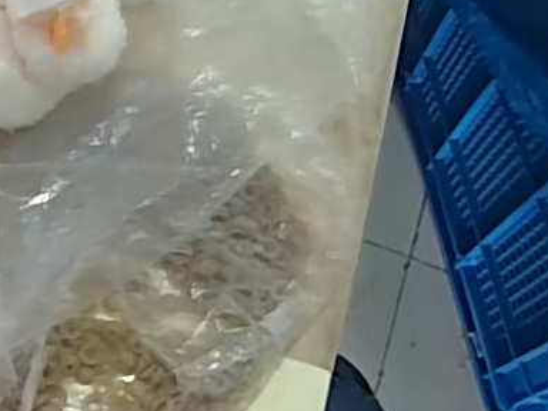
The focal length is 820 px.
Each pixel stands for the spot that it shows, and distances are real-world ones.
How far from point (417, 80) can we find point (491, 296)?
352 millimetres

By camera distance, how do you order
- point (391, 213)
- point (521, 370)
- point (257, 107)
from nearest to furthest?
point (257, 107) < point (521, 370) < point (391, 213)

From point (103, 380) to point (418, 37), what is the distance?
1.032 metres

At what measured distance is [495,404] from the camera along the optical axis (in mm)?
1095

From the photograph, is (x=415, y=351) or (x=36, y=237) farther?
(x=415, y=351)

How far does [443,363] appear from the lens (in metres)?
1.134

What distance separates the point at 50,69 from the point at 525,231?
78.9cm

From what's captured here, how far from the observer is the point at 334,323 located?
0.369 m

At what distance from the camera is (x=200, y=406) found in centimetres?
33.2

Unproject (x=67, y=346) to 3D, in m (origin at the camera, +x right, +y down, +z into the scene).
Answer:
(-0.085, 0.058, 0.335)

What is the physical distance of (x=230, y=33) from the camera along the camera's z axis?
1.334 feet

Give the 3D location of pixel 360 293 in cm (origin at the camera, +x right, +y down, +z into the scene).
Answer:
(11.7, 12.1, 116.8)

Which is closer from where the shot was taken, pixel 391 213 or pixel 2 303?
pixel 2 303

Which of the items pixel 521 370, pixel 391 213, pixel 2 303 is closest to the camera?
pixel 2 303

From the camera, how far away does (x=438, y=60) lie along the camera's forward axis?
47.82 inches

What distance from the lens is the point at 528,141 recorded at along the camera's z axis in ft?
3.165

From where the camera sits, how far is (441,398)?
111.7 cm

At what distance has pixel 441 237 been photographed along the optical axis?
1.180 metres

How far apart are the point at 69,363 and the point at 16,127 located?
105 mm

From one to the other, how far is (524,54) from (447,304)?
0.379 m

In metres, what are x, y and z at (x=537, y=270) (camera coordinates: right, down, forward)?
(0.302, 0.074, 0.996)

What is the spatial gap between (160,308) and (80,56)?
0.368ft

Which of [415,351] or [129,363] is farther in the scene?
[415,351]
